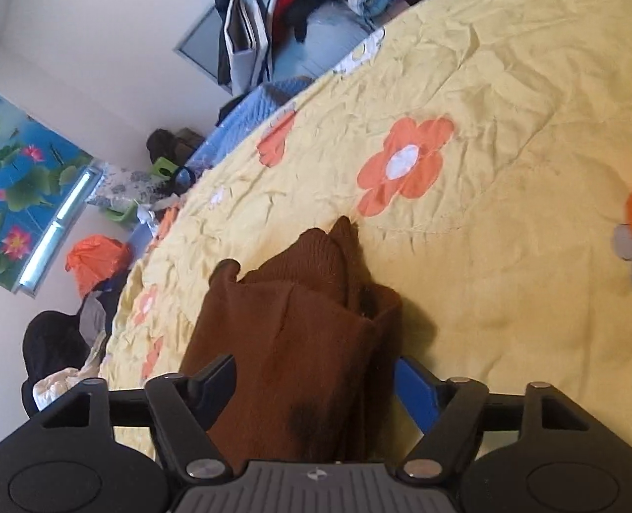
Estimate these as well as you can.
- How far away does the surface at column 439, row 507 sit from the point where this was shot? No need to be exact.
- Approximately 5 cm.
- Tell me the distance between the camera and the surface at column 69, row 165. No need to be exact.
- Roughly 230 cm from the viewpoint.
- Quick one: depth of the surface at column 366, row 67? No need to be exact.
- Around 44 cm.
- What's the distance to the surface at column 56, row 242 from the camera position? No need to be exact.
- 208 cm, roughly.
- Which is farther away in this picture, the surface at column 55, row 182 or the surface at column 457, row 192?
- The surface at column 55, row 182 is the farther one.
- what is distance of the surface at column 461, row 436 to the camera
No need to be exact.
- Maybe 6 cm.
